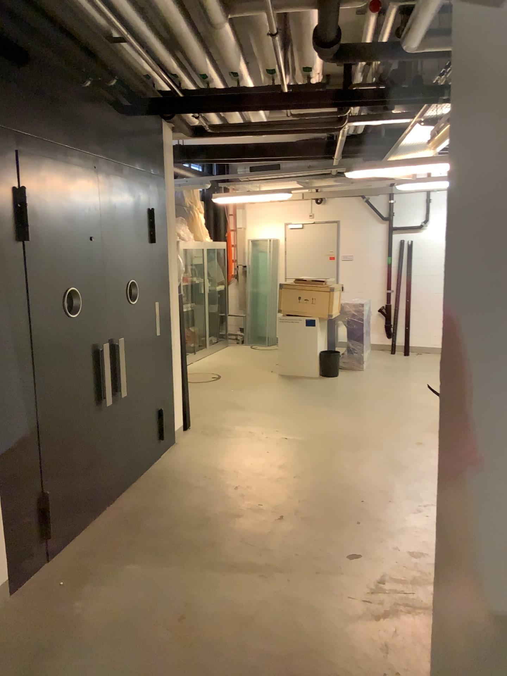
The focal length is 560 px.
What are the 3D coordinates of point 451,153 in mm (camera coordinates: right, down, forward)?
(303, -270, 856)

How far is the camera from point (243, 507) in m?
4.09

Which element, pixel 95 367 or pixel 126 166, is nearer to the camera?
pixel 126 166

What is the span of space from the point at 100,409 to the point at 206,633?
178 cm

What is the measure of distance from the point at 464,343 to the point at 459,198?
0.69 feet

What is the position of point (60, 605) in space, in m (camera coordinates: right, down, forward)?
(-1.02, 1.46, 2.99)

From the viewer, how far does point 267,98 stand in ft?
11.5

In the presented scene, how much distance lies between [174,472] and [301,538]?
1487 millimetres

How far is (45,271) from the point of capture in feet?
10.9

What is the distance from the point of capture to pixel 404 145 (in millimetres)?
2197

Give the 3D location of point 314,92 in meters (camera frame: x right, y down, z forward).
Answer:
(0.38, -1.47, 3.48)

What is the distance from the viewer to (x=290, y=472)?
4684 mm

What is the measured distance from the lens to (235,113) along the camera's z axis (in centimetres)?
352

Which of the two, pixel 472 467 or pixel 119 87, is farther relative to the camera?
pixel 119 87

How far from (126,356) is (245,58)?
93.7 inches

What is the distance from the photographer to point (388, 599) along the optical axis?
2.97 m

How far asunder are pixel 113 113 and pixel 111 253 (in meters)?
1.98

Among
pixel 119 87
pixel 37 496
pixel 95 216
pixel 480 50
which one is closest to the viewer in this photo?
pixel 480 50

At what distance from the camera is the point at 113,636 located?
2762 millimetres

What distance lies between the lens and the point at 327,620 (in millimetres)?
2828

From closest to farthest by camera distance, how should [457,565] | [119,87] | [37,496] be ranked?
[457,565]
[119,87]
[37,496]

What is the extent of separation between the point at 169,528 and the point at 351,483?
149 cm
